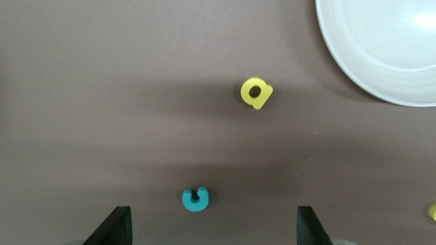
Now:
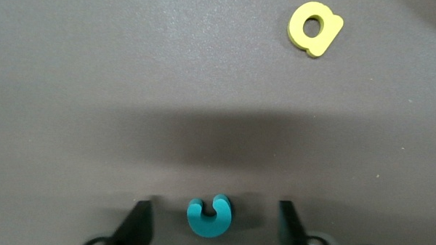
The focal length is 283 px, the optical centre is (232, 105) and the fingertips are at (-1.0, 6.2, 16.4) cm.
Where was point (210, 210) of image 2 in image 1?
[196, 196]
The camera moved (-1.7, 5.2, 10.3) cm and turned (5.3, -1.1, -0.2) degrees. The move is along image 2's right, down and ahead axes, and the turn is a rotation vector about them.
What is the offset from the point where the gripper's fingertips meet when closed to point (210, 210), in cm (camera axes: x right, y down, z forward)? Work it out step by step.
Match in image 1: (196, 196)
Lens distortion: small
Corrected for the turn = (196, 196) rotated by (-5.3, 1.1, 0.2) degrees = (200, 225)
Parallax in y = 225 − 210 = 15 px
Pixels from centre = 225 − 105 = 120 px
Depth = (focal length × move down − pixels from centre × move ahead) / parallax = (283 × 5.2 − 120 × 10.3) / 15 = (1471.6 − 1236) / 15 = 235.6 / 15 = 15.7 cm
Right of the camera = (x − centre x) × depth / focal length = (210 − 232) × 15.7 / 283 = -1.2 cm
Down from the camera = (y − centre y) × depth / focal length = (210 − 105) × 15.7 / 283 = 5.8 cm
Offset = (right, down, depth) − fingertips = (-1.2, 5.8, 15.7) − (-1.0, 6.2, 16.4) = (-0.2, -0.4, -0.7) cm
Between the fingers? yes
